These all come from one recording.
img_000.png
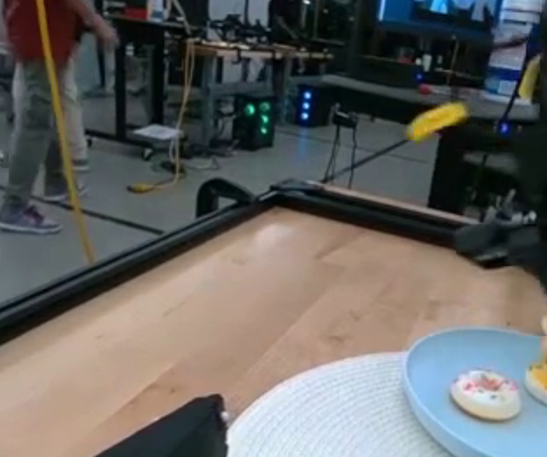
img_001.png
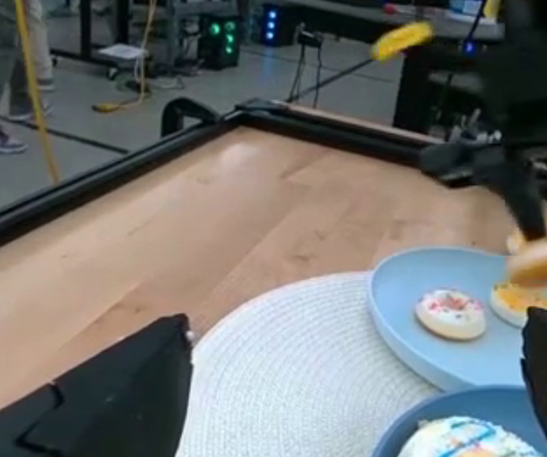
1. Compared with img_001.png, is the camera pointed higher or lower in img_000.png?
Higher
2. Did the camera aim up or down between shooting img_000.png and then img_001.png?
Down
